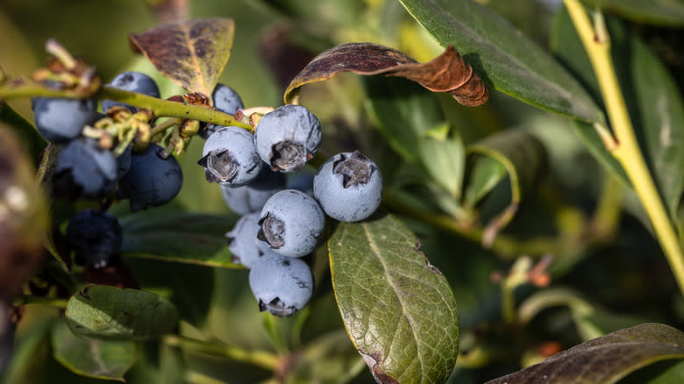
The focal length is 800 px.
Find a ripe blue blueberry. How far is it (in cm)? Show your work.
Pixel: (348, 187)
Edges: (342, 152), (355, 220)
Span in the image = √((355 - 342)² + (220 - 152)²) = 69 px
True span ≈ 1.4 cm
Distance = focal length × true span / span in the image = 800 × 1.4 / 69 = 16.2 cm
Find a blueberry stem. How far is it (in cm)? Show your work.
Pixel: (224, 351)
Edges: (163, 338), (278, 362)
Span in the image = √((278 - 163)² + (362 - 338)²) = 117 px
True span ≈ 3.3 cm
Distance = focal length × true span / span in the image = 800 × 3.3 / 117 = 22.6 cm
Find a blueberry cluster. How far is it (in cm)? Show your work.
Pixel: (281, 202)
Edges: (275, 109), (295, 310)
Span in the image = √((295 - 275)² + (310 - 109)²) = 202 px
True span ≈ 4.2 cm
Distance = focal length × true span / span in the image = 800 × 4.2 / 202 = 16.6 cm
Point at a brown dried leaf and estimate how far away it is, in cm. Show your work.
Pixel: (395, 66)
Edges: (309, 64), (480, 80)
Span in the image = √((480 - 309)² + (80 - 64)²) = 172 px
True span ≈ 3.5 cm
Distance = focal length × true span / span in the image = 800 × 3.5 / 172 = 16.3 cm
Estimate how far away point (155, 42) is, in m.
0.188
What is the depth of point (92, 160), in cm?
14.3
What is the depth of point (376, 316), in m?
0.162
